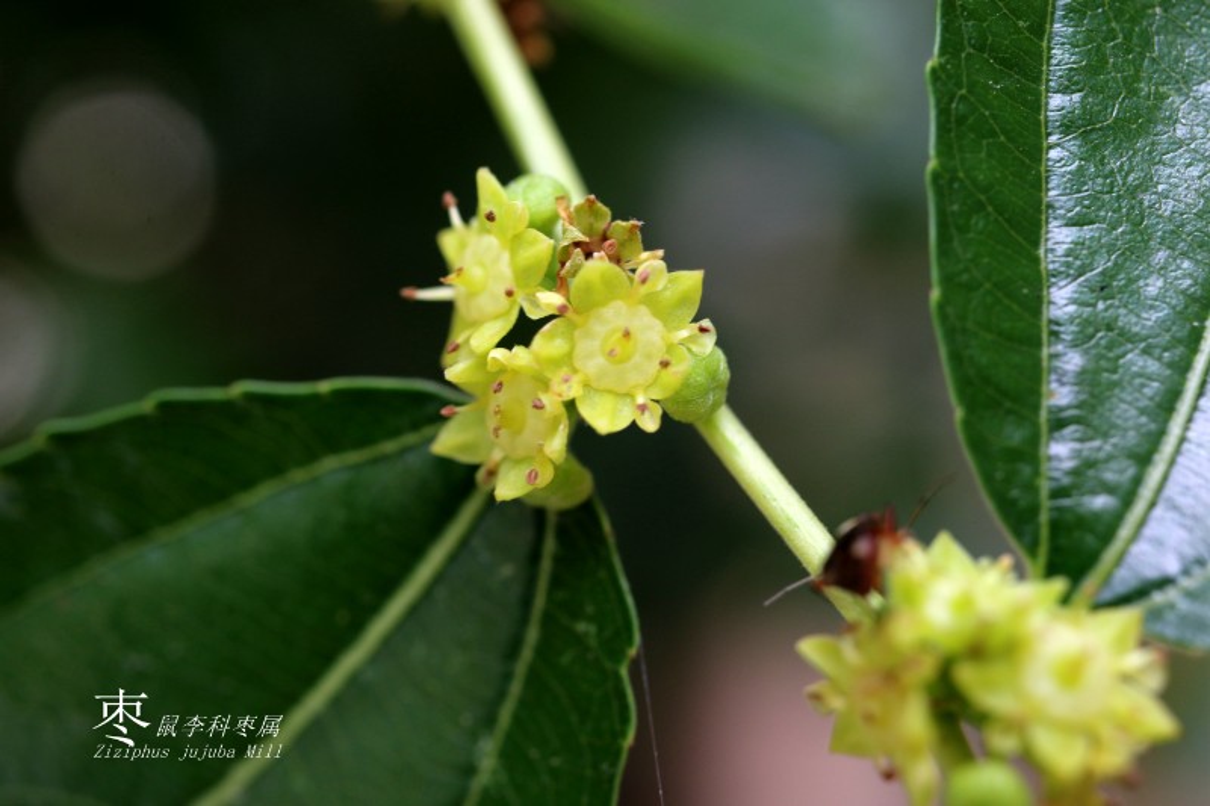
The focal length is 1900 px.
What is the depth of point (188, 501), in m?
0.071
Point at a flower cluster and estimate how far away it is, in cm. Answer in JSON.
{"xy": [577, 347], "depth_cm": 6.8}
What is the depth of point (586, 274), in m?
0.068
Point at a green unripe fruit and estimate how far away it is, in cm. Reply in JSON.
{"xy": [701, 389], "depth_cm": 6.7}
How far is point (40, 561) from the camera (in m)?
0.068
